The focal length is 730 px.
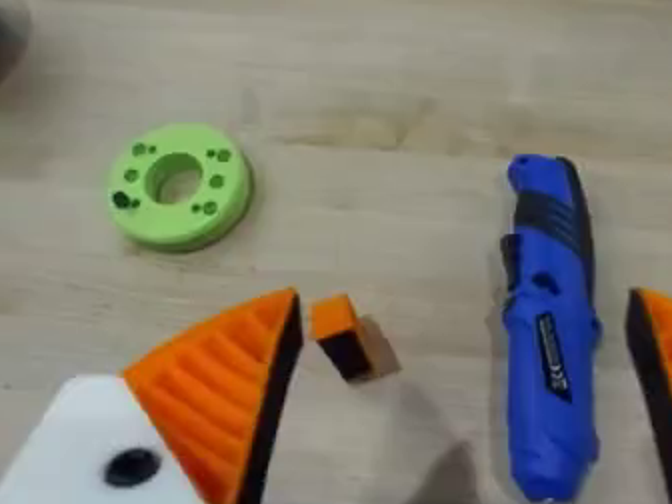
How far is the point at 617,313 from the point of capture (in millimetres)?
422

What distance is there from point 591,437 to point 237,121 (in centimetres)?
31.9

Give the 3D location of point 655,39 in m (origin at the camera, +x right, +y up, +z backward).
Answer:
(0.226, 0.153, -0.495)

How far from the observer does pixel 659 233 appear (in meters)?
0.437

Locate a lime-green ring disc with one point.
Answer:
[179, 185]

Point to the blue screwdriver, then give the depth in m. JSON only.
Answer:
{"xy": [551, 365], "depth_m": 0.374}

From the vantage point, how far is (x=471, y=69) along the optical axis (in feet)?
1.681

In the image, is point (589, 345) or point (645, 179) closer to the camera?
point (589, 345)

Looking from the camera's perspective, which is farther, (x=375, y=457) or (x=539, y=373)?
(x=375, y=457)

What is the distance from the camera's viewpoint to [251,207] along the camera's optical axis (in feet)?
1.632

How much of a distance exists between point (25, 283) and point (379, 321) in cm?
23.0

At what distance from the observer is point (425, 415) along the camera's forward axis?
0.420 meters

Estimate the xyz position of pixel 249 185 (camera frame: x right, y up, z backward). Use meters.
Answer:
(-0.055, 0.044, -0.494)

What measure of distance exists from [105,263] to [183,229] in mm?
62

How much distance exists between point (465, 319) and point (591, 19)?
0.809 ft

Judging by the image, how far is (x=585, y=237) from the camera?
41.4 centimetres

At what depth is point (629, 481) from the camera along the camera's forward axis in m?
0.383

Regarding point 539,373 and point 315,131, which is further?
point 315,131

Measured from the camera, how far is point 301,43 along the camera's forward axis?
54.7 cm
